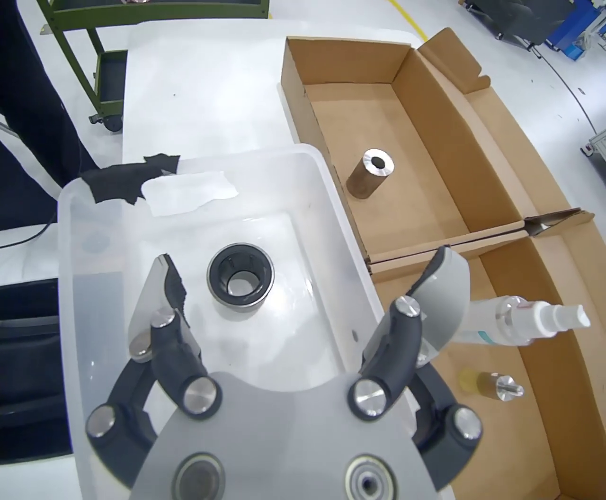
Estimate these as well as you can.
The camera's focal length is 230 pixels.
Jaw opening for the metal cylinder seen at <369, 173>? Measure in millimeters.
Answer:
About 36 mm across.
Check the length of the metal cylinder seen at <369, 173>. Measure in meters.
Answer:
That's around 0.063 m.
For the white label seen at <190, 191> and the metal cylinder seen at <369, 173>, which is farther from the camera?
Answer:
The metal cylinder is deeper.
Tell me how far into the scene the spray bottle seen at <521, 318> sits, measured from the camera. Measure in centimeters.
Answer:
I'd say 15.3 cm.
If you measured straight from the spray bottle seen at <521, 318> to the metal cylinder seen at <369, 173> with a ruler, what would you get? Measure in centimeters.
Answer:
It comes to 18.7 cm.
